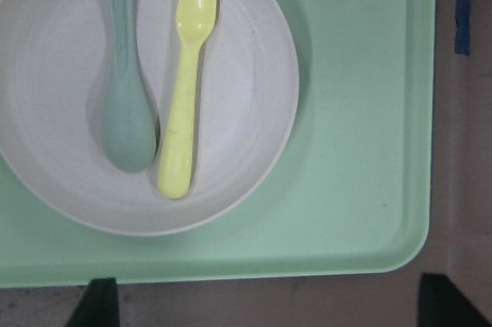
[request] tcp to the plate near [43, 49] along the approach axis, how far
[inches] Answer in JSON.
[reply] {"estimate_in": 6.8}
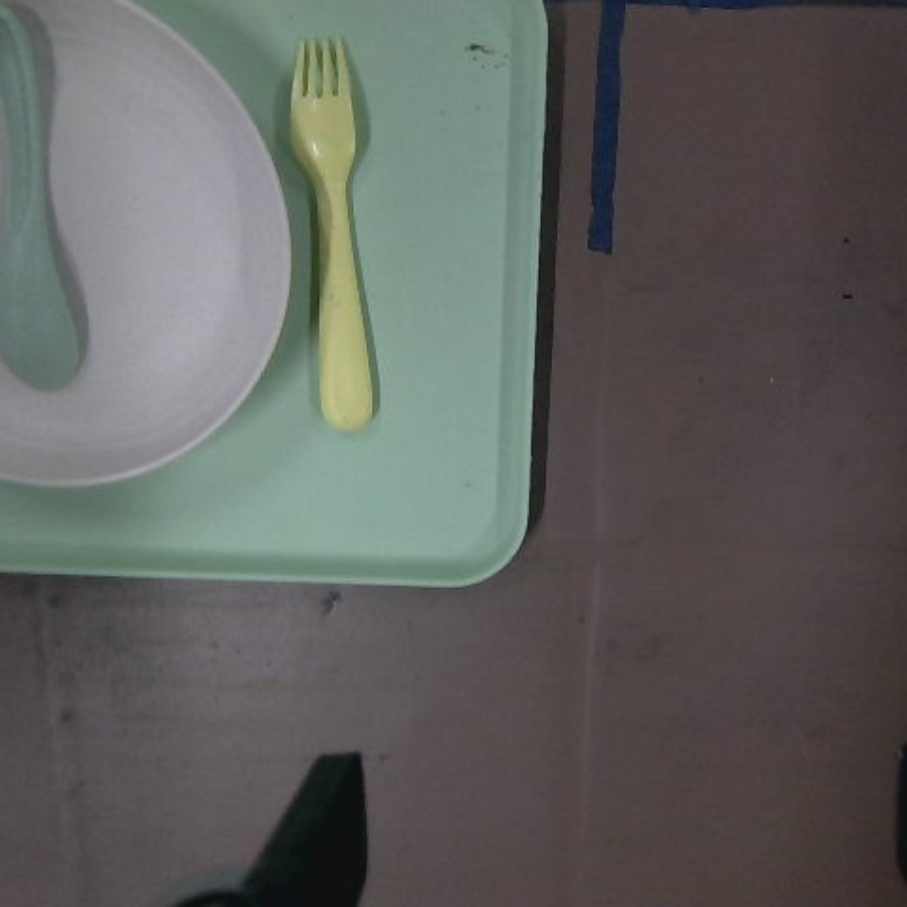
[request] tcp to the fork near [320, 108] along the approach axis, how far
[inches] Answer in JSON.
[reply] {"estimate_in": 8.1}
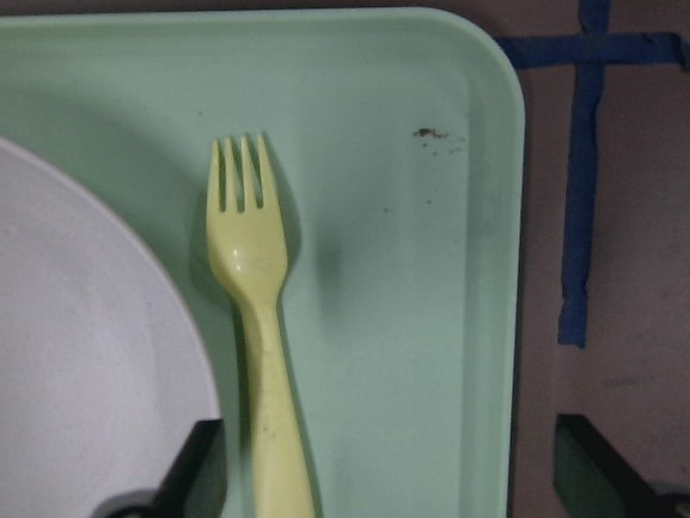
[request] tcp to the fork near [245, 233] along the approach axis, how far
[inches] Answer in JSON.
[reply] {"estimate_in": 1.0}
